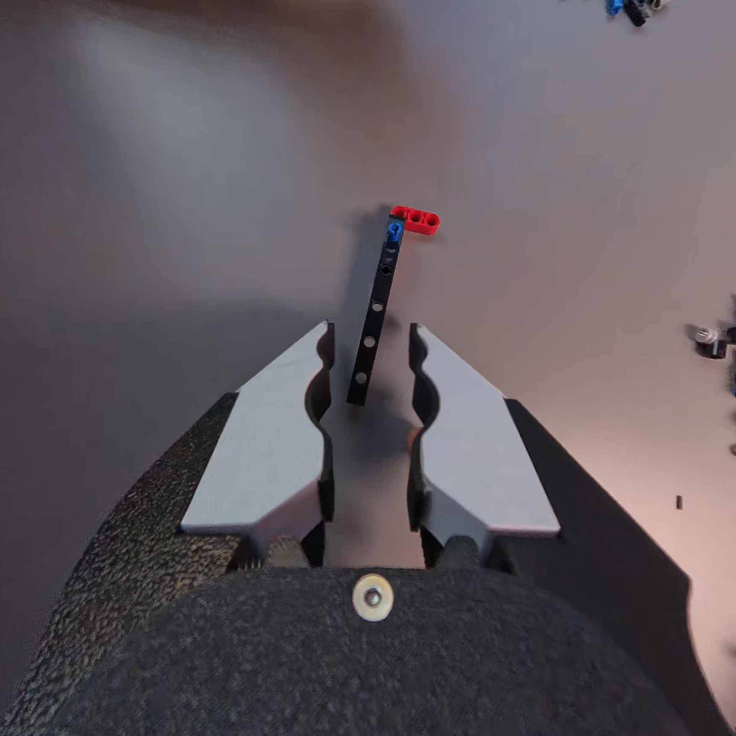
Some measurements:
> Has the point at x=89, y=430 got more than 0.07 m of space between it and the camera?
yep
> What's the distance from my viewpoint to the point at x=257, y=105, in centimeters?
Its depth is about 17.2 cm.
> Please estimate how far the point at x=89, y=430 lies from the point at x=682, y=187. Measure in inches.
approx 12.3 in
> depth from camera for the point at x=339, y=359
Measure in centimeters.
Around 16.2 cm.
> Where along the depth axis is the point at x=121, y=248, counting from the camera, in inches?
It's roughly 6.5 in from the lens.
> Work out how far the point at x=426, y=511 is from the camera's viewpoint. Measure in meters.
Depth: 0.075 m.
